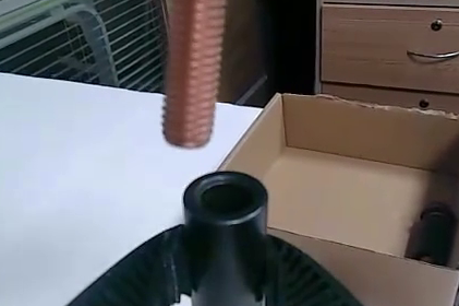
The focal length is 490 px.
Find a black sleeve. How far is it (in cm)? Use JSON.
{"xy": [226, 248], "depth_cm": 11.5}
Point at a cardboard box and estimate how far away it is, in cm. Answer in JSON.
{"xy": [373, 200], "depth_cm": 35.8}
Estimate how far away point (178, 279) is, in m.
0.12
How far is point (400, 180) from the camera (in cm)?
37.5
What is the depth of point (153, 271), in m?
0.11
